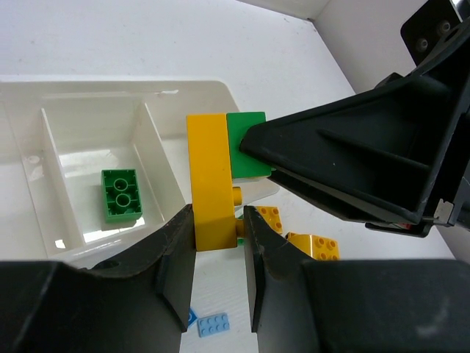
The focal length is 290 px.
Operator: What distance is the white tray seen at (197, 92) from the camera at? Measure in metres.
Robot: roughly 0.306 metres
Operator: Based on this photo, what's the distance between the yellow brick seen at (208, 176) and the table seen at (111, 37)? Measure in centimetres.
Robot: roughly 35.6 centimetres
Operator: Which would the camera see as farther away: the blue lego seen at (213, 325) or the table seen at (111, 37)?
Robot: the table
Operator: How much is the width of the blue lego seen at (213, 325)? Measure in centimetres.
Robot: roughly 1.7 centimetres
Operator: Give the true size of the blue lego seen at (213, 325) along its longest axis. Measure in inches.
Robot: roughly 1.3 inches
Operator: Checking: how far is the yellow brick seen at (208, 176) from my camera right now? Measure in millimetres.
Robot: roughly 134 millimetres
